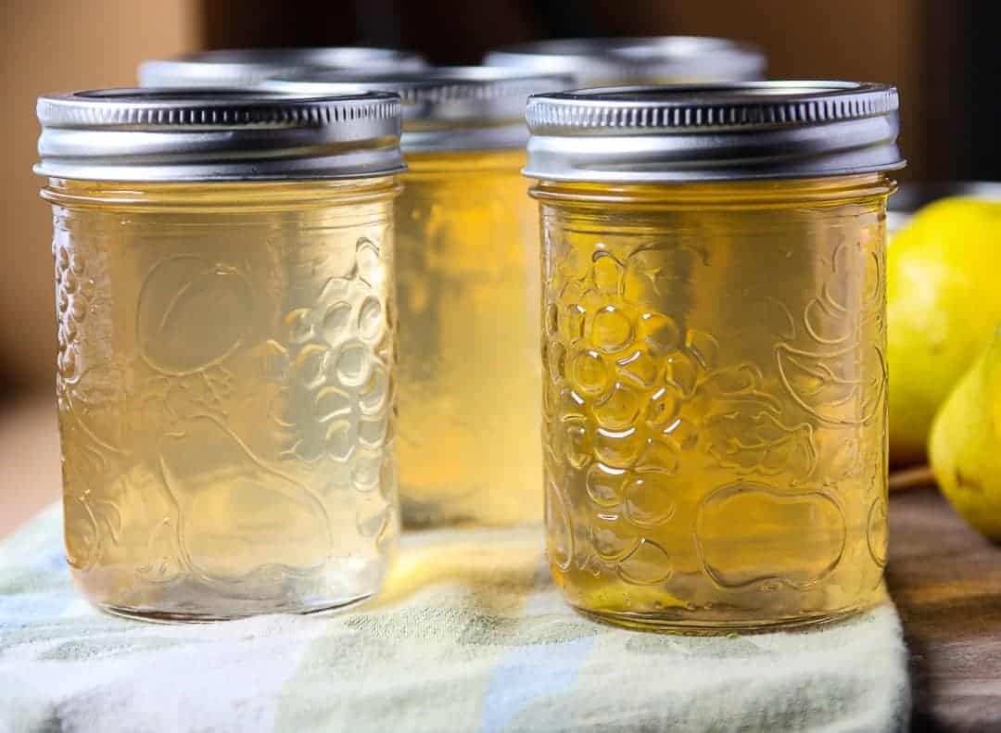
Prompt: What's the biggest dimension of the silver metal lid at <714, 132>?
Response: 68 millimetres

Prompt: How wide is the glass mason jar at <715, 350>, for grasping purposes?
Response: 65 millimetres

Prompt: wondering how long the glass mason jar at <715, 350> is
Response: 104 millimetres

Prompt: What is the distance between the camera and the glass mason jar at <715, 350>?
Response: 452 millimetres

